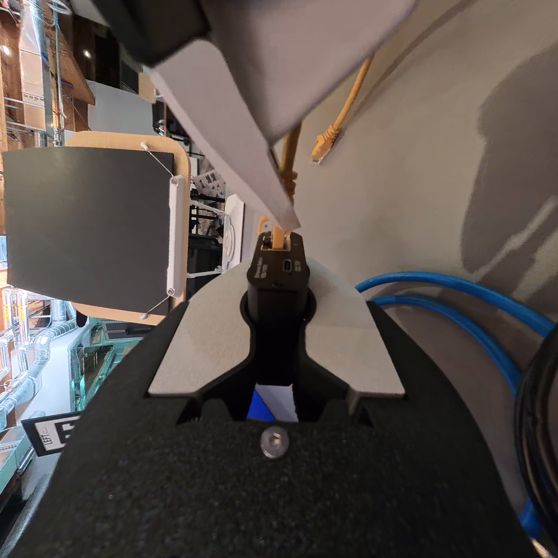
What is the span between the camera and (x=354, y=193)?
19.7 centimetres

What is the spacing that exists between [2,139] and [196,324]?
19.205 feet

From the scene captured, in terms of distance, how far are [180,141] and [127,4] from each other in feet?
18.04

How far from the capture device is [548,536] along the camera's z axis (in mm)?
94

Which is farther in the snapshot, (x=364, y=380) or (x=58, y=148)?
(x=58, y=148)

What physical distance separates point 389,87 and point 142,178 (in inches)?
15.62

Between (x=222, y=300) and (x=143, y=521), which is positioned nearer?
(x=143, y=521)

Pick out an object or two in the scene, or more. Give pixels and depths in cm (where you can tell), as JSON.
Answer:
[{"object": "plugged connector", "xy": [279, 240], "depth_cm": 9.8}, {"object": "coiled blue cable", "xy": [451, 312]}]

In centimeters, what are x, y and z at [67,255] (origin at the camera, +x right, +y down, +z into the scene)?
(-41.4, -4.5, 45.8)

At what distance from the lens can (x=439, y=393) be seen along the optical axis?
6.2 centimetres

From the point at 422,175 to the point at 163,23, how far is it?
0.15 metres

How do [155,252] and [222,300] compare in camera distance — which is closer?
[222,300]

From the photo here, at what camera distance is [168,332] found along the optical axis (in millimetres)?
80

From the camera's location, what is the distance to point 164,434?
5.0cm

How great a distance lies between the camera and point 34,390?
396.7 centimetres

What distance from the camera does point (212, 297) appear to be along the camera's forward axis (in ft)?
0.32

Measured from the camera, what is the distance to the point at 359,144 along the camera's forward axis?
19.2 centimetres

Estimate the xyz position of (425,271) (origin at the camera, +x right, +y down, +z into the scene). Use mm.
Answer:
(89, -4, 142)
